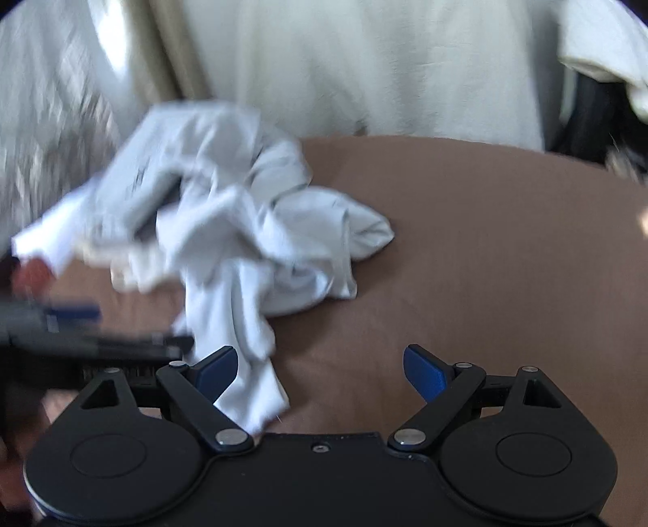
For this image, determine the depth of the point at <522, 109>. (Unit: m)
Answer:
Around 0.522 m.
For this image, determine the depth of the point at <286, 260>. (Unit: m)
Answer:
Around 0.249 m.
For this image, determine the depth of the point at <494, 281>. (Unit: m)
Answer:
Around 0.255 m.
For this image, determine the depth of the point at <427, 166>. (Unit: m)
Answer:
Around 0.403 m.
